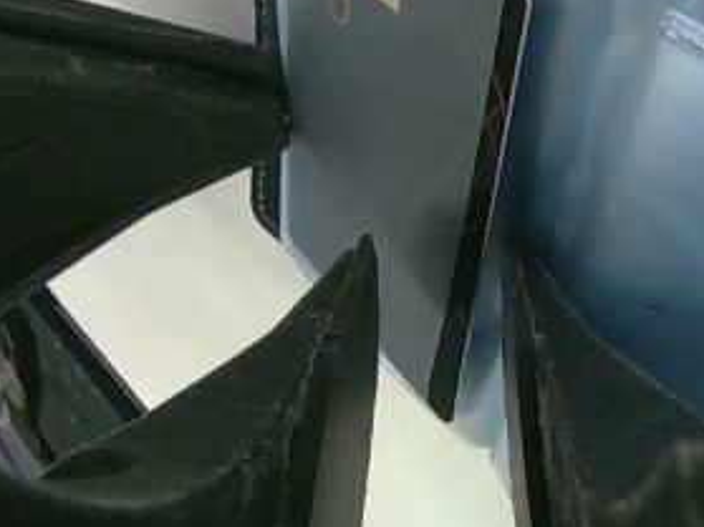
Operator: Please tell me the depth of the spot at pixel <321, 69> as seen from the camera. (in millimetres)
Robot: 163 millimetres
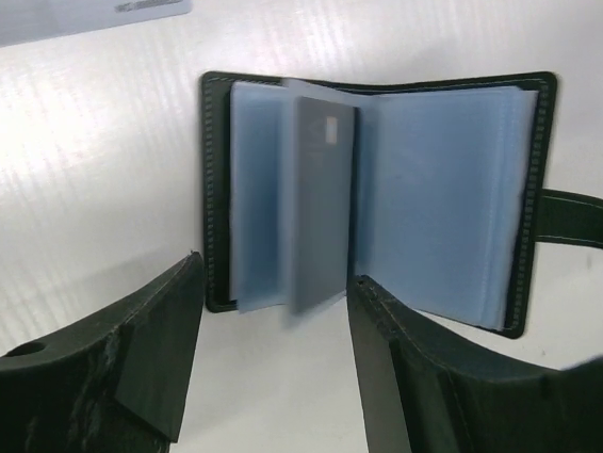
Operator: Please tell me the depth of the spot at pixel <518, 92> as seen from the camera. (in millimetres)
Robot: 150 millimetres
